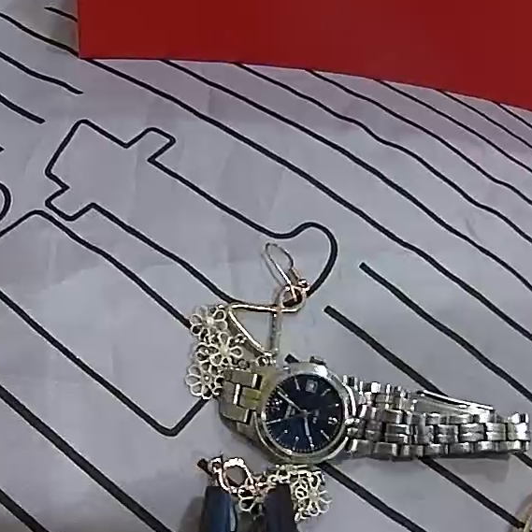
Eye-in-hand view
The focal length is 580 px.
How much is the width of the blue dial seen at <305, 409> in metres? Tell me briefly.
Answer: Approximately 0.019 m.
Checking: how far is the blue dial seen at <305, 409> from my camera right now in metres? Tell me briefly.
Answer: Depth: 0.134 m.
